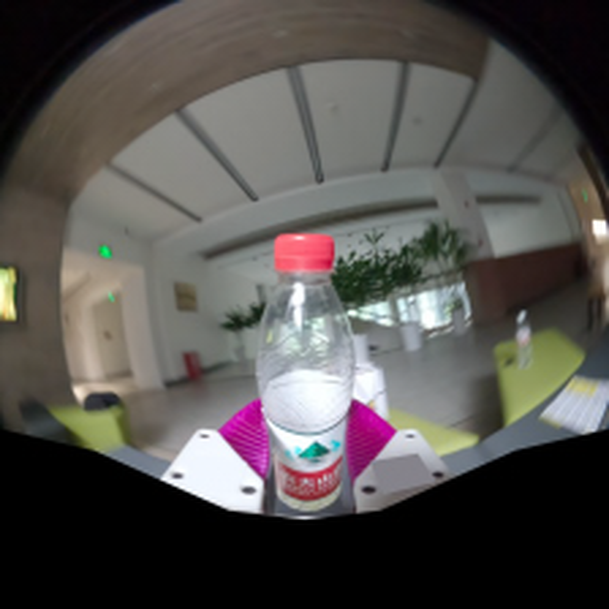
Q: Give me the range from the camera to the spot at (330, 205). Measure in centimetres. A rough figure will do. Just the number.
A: 468
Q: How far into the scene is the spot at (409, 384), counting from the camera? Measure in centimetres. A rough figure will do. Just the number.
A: 197
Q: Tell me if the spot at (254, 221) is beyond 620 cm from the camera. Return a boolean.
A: False
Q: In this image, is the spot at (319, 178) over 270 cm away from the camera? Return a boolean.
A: True
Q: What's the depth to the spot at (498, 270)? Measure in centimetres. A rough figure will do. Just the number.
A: 332
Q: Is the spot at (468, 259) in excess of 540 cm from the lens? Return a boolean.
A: False
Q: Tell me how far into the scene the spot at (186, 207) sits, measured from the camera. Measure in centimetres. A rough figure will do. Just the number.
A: 357
